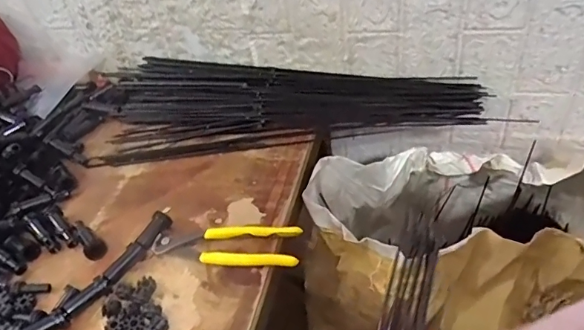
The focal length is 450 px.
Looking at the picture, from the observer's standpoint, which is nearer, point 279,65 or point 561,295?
point 561,295

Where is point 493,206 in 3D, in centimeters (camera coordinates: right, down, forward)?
(35.2, 7.3, 78.4)

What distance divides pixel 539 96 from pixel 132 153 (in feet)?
1.88

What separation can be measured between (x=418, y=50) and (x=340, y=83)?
0.12 m

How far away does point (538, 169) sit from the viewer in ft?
1.93

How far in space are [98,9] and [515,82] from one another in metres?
0.62

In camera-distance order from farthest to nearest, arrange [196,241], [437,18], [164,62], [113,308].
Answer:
[164,62] > [437,18] > [196,241] > [113,308]

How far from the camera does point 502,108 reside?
0.64 meters

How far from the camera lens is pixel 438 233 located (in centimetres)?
86.6

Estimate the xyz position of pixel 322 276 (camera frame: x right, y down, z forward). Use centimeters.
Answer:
(4.2, 15.1, 61.4)

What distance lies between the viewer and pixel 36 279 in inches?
20.08

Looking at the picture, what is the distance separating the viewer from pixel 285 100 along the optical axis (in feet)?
2.14

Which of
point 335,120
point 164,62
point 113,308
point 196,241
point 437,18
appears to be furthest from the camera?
point 164,62

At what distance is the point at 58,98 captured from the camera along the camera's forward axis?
729 mm

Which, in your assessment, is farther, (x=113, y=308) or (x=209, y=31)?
(x=209, y=31)

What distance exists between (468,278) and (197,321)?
1.015ft

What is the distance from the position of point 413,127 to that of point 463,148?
0.15 metres

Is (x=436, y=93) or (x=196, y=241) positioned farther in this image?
(x=436, y=93)

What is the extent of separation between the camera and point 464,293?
0.55 m

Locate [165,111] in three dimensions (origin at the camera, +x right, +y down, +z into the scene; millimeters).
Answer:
(-195, -82, 691)

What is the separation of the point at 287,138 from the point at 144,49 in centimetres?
29.9

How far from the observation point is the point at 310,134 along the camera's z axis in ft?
2.05

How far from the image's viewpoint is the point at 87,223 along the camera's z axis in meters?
0.56
